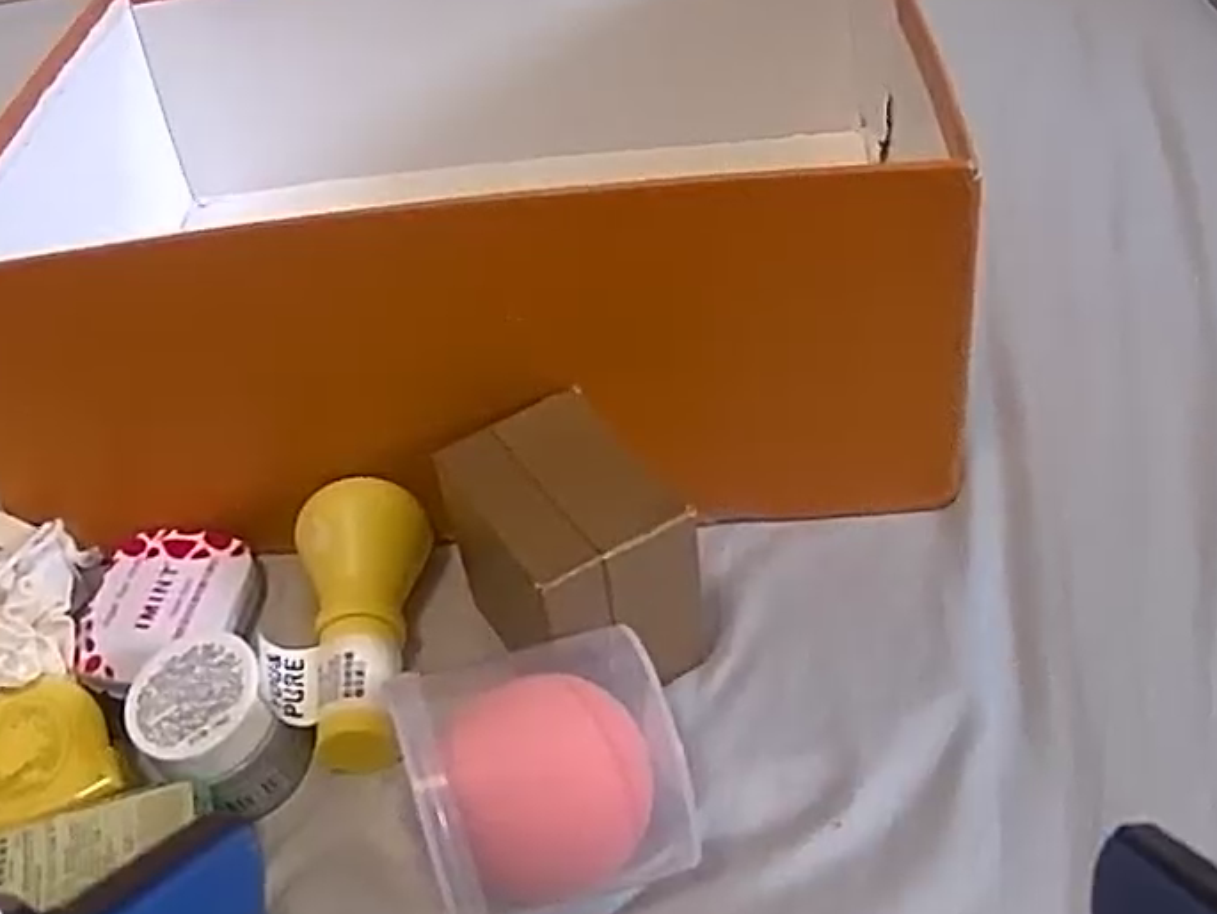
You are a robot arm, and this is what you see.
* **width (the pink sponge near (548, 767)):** 4.3 cm
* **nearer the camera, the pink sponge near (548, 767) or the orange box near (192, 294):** the pink sponge
